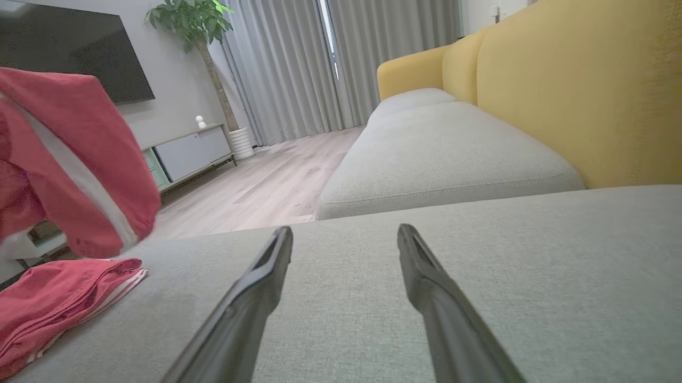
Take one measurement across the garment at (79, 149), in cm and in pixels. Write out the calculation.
Physical span ≈ 18.2 cm
Edges: (79, 75), (79, 255)
Span in pixels = 255 - 75 = 180 px
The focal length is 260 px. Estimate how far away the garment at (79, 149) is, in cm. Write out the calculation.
Depth = focal length × physical span / span in pixels = 260 × 18.2 / 180 = 26.3 cm
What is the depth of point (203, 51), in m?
2.819
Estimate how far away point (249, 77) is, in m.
3.522
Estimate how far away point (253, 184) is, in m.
2.131
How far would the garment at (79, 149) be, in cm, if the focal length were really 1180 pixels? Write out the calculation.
Depth = focal length × physical span / span in pixels = 1180 × 18.2 / 180 = 119.3 cm
